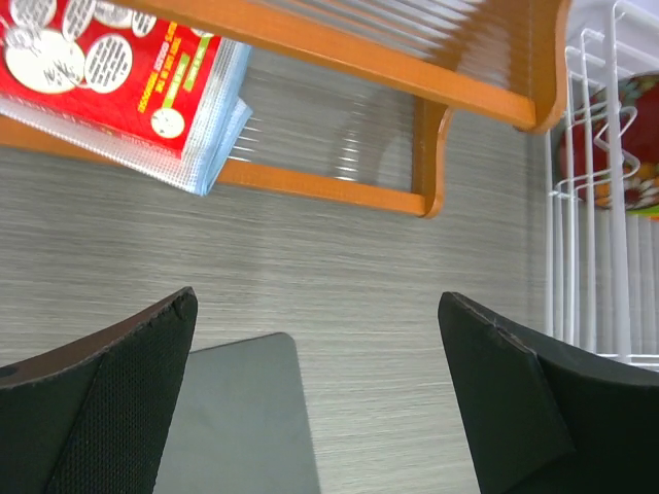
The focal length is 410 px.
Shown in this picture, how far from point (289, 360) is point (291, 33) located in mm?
260

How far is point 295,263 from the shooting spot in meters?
0.374

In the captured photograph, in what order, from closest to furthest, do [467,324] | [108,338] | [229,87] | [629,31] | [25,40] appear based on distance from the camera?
1. [108,338]
2. [467,324]
3. [25,40]
4. [229,87]
5. [629,31]

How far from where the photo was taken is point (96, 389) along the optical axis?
82mm

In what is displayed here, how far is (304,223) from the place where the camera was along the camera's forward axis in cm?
38.1

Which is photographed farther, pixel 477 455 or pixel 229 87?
pixel 229 87

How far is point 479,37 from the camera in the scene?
14.13 inches

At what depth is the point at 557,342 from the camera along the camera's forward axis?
0.097 meters

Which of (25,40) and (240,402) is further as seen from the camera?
(240,402)

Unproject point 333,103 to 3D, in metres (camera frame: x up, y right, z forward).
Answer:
(0.146, 0.003, 0.404)

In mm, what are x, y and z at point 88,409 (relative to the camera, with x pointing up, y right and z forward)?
(-32, -48, 80)

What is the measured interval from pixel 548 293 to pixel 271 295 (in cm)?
36.2

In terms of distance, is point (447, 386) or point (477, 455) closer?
point (477, 455)

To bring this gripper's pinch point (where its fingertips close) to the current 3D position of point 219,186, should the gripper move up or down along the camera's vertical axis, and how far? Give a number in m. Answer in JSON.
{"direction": "up", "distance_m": 0.073}

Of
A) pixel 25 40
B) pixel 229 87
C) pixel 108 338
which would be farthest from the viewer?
pixel 229 87

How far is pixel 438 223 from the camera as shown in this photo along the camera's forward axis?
17.62 inches

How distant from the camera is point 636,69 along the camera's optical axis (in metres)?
0.536

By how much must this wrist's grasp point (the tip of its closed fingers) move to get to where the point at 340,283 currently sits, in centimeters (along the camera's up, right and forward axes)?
(-1.5, 1.3, 24.2)

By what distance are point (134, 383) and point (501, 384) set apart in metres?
0.091

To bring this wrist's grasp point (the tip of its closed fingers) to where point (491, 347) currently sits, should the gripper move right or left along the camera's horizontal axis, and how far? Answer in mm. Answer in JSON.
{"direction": "right", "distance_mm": 46}

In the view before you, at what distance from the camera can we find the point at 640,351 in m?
0.581

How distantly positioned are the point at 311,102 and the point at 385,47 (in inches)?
6.11

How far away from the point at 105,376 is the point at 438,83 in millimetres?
252

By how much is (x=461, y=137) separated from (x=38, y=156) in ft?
1.368

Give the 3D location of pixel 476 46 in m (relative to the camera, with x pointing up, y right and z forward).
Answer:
(0.182, 0.131, 0.360)

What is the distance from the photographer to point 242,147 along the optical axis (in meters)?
0.359

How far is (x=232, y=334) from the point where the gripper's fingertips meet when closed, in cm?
21.8
